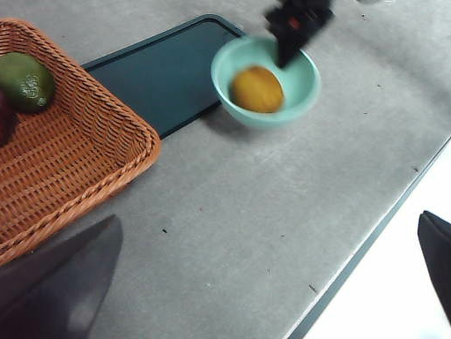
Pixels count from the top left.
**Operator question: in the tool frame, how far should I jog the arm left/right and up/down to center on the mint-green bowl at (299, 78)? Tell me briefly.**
Move 3.4 cm to the right and 4.9 cm down.

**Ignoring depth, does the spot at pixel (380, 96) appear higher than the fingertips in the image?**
Yes.

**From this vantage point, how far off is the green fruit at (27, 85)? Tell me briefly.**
Roughly 43.5 cm from the viewpoint.

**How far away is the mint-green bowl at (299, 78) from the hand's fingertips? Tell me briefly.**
The fingertips are 40.0 cm from the mint-green bowl at (299, 78).

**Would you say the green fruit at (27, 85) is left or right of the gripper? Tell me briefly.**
The green fruit at (27, 85)? left.

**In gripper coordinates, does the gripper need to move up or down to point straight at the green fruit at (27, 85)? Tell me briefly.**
It's down in the gripper's frame.

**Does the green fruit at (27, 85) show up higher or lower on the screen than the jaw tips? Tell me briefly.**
In the image, the green fruit at (27, 85) appears higher than the jaw tips.

